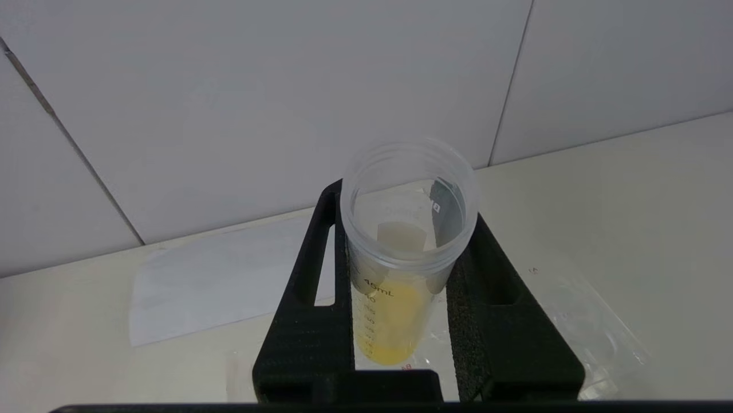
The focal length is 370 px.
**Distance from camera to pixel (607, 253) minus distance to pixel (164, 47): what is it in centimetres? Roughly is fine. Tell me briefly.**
9 centimetres more distance.

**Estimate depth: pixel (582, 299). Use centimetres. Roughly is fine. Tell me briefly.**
Looks like 32 centimetres.

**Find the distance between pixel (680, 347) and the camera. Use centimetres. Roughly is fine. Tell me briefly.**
About 29 centimetres.

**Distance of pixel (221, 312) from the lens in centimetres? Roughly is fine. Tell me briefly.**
32 centimetres or so.

